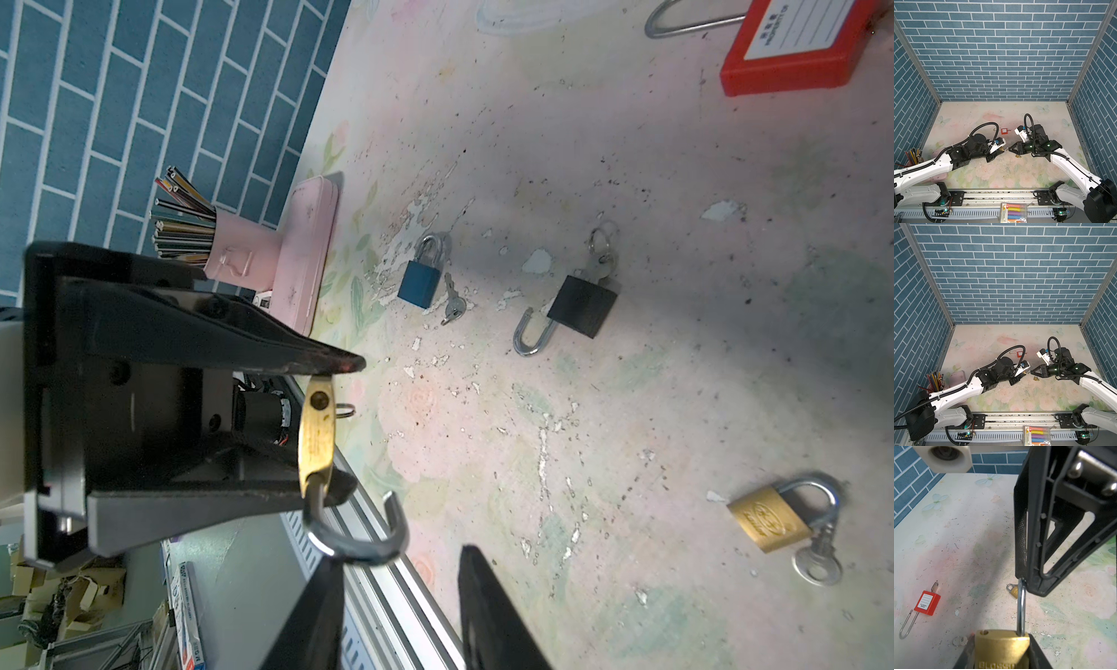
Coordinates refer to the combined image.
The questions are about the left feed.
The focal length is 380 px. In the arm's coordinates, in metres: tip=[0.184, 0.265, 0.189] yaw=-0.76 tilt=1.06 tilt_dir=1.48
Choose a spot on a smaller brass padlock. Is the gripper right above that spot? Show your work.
Smaller brass padlock: pixel (768, 518)
Going straight down, the gripper lands at: (391, 566)
Error right in the picture: about 0.058 m
Error up in the picture: about 0.001 m
Picture right, in the arm's axes = (cos(yaw), sin(yaw)) = (cos(-0.76), sin(-0.76)) = (0.725, -0.689)
Picture up, in the arm's axes = (-sin(yaw), cos(yaw)) = (0.689, 0.725)
Move = error right * picture right + error up * picture up = 0.058 * (0.725, -0.689) + 0.001 * (0.689, 0.725) = (0.043, -0.039) m
New position = tip + move = (0.184, 0.265) + (0.043, -0.039) = (0.227, 0.226) m
Distance to move = sqrt(0.043^2 + (-0.039)^2) = 0.058 m
Lined up (within 0.02 m)? 0.058 >= 0.02, so no
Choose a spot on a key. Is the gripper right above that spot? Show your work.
Key: pixel (817, 566)
Going straight down, the gripper lands at: (391, 566)
Error right in the picture: about 0.069 m
Error up in the picture: about -0.016 m
Picture right, in the arm's axes = (cos(yaw), sin(yaw)) = (cos(-0.76), sin(-0.76)) = (0.725, -0.689)
Picture up, in the arm's axes = (-sin(yaw), cos(yaw)) = (0.689, 0.725)
Move = error right * picture right + error up * picture up = 0.069 * (0.725, -0.689) + (-0.016) * (0.689, 0.725) = (0.039, -0.059) m
New position = tip + move = (0.184, 0.265) + (0.039, -0.059) = (0.223, 0.206) m
Distance to move = sqrt(0.039^2 + (-0.059)^2) = 0.071 m
Lined up (within 0.02 m)? 0.071 >= 0.02, so no
